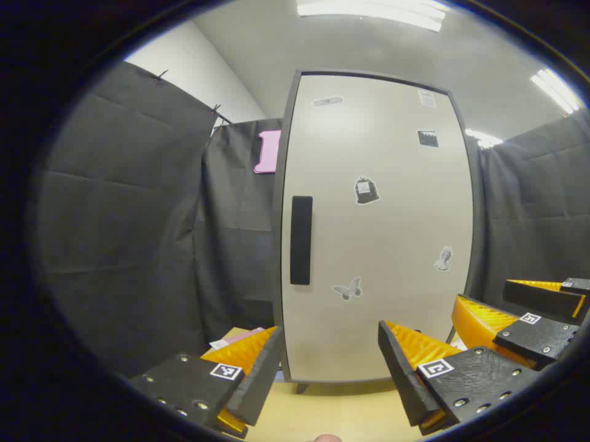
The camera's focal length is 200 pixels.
Report the depth value at the surface at (204, 108). Answer in centimeters. Number only.
Answer:
104
Compute the depth of the surface at (340, 215) in camera coordinates. Answer in centimeters. Number only.
Answer:
32
Work out how far the surface at (380, 233) is from the camera's viewpoint. Answer in centimeters. Number only.
Answer:
31
How far off is the surface at (249, 108) from whoever took this picture? Answer in centimeters. Number only.
Answer:
213
Which is farther away in this picture, the surface at (434, 141) or the surface at (227, 134)?
Answer:
surface at (227, 134)
